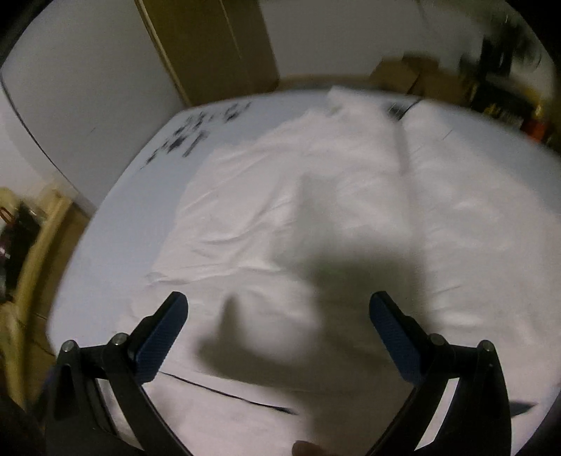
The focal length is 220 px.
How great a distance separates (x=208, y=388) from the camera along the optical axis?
14.9 cm

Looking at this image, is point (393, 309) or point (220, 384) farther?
point (220, 384)

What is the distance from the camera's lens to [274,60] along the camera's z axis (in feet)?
4.073

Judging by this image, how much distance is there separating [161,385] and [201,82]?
91.6cm

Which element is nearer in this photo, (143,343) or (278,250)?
(143,343)

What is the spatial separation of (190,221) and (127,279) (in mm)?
127

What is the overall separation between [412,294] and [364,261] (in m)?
0.055

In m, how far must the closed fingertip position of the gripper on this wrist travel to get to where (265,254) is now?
0.082

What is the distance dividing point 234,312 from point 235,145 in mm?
269

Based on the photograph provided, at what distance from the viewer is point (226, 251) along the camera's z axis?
224 mm

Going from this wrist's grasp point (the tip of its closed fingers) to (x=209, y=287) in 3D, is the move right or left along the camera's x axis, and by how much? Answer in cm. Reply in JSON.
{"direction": "left", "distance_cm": 6.7}

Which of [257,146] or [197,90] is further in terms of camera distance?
[197,90]

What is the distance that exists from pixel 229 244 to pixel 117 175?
44.9cm

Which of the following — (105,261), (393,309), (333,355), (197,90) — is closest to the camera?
(393,309)

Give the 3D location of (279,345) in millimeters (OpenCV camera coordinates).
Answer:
(3, 94, 160)

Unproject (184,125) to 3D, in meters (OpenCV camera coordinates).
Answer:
(-0.236, -0.278, 0.477)

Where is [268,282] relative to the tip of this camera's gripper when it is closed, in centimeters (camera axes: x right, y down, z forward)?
(-0.8, 1.0, 6.3)

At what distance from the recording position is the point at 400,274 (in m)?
0.165

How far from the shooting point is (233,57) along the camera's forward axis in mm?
795

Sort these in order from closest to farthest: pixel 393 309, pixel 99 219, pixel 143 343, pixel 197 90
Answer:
pixel 143 343 → pixel 393 309 → pixel 99 219 → pixel 197 90

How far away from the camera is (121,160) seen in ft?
1.447

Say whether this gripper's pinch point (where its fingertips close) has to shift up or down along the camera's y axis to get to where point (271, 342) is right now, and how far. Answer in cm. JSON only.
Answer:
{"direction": "down", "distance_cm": 5.6}

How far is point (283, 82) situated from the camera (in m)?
1.387

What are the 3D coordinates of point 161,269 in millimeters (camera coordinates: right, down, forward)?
(-142, 47, 238)

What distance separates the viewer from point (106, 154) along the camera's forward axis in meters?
0.388

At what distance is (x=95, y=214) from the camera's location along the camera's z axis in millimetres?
379

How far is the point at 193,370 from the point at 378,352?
165 mm
